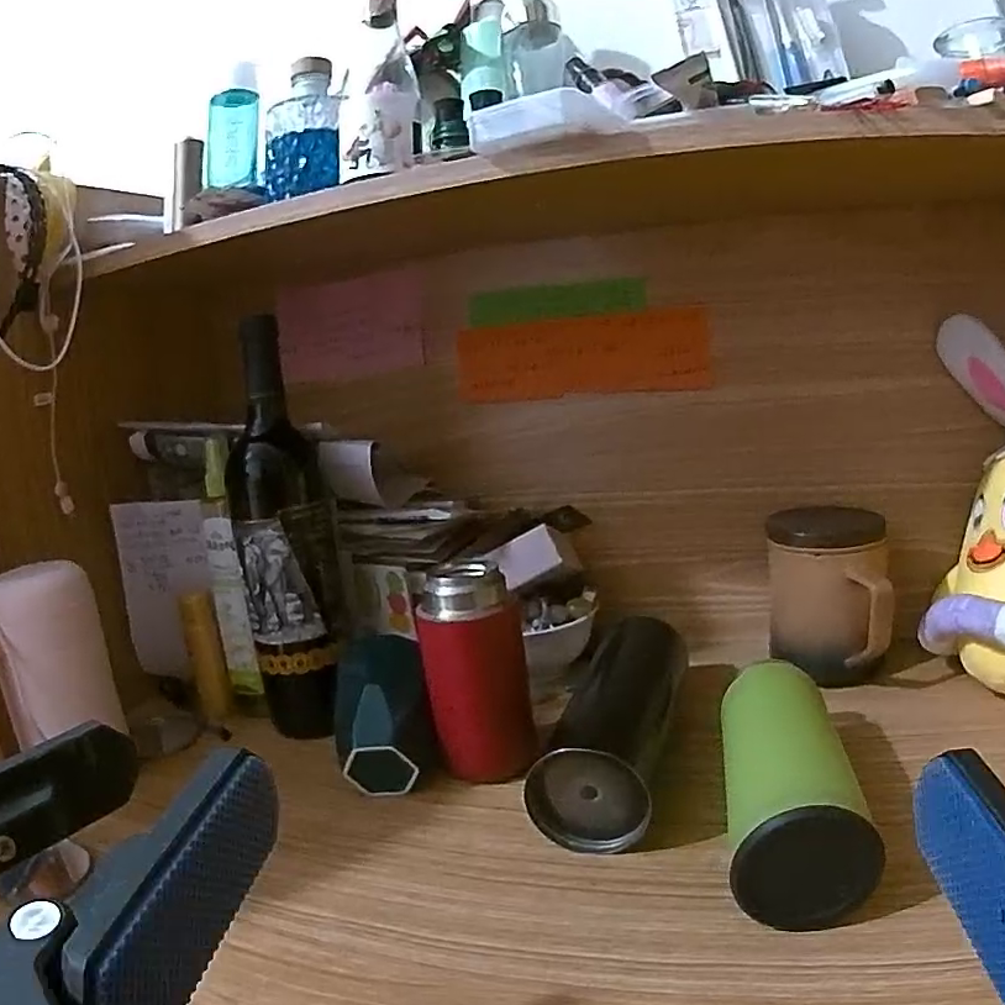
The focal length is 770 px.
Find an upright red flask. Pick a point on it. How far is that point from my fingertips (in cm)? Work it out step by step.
Where the fingertips would meet: at (599, 757), depth ≈ 12.9 cm
Upright red flask: at (474, 671), depth ≈ 42.4 cm
Forward = object depth − fingertip depth = 42.4 − 12.9 = 29.5 cm
Right of the fingertips ≈ -6.8 cm
Down from the fingertips ≈ 3.3 cm
Distance = √(forward² + right² + down²) = √(29.5² + (-6.8)² + 3.3²) = 30.5 cm
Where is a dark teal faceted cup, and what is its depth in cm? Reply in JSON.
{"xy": [379, 714], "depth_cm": 42.9}
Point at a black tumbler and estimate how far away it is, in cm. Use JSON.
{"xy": [614, 732], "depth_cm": 37.9}
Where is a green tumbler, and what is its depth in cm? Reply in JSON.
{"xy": [787, 775], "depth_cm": 31.5}
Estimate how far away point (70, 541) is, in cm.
48.6
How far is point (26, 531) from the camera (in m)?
0.441
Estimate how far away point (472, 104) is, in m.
0.446
